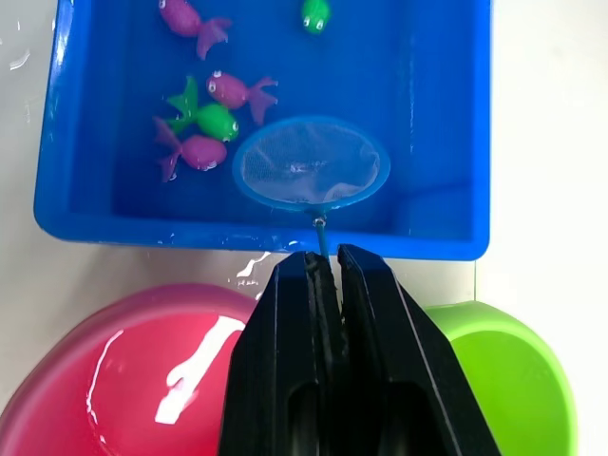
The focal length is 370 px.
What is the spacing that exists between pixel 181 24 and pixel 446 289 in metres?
0.230

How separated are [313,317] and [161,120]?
0.168 meters

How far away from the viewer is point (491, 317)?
0.173 metres

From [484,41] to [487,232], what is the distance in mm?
98

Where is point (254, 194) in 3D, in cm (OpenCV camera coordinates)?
(-2.3, -1.4, 16.8)

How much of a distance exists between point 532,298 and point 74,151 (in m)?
0.314

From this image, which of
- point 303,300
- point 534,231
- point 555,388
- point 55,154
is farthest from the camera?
point 534,231

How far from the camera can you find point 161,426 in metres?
0.193

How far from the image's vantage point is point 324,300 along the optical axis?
0.071 metres

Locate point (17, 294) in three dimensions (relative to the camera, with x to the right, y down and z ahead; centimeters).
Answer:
(-14.6, 3.6, 18.7)

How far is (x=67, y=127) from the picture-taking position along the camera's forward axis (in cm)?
13.3

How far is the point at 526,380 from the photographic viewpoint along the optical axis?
0.191m

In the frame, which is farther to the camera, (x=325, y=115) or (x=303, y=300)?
(x=325, y=115)

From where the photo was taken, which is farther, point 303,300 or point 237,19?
point 237,19

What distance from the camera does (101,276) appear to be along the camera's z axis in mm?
197

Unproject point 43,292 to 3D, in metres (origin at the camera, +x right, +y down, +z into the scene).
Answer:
(-0.135, 0.035, 0.190)

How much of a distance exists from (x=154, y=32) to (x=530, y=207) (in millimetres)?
290

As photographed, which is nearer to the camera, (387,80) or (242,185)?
(242,185)

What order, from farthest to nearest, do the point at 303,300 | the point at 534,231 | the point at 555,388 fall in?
the point at 534,231 → the point at 555,388 → the point at 303,300

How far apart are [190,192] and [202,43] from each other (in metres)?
0.084

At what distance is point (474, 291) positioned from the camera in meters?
0.268

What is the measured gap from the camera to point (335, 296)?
73 mm

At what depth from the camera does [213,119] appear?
7.76 inches
